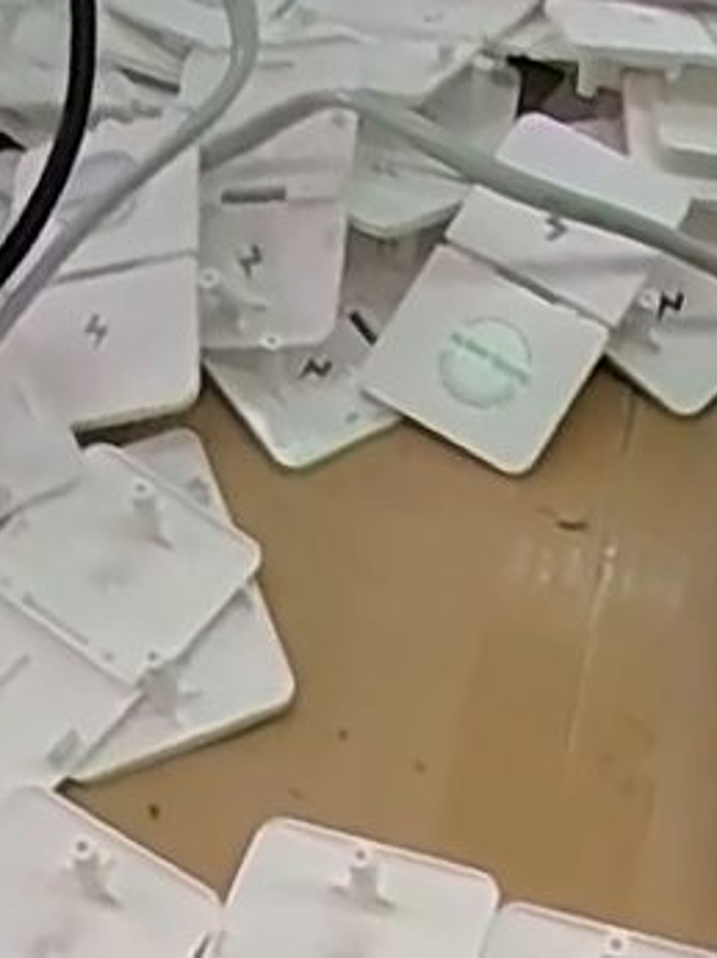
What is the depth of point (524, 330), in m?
0.42
